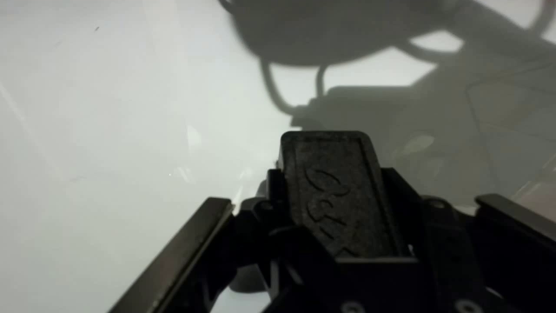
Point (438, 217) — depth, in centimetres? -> It's roughly 11.5 centimetres from the lens.
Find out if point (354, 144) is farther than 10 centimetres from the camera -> yes
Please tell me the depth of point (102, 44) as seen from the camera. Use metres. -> Somewhere near 0.319 metres.
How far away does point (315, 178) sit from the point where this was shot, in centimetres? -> Point (315, 178) sits about 14.9 centimetres away.
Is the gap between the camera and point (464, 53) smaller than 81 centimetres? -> yes
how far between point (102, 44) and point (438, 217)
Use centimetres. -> About 33.7 centimetres apart.
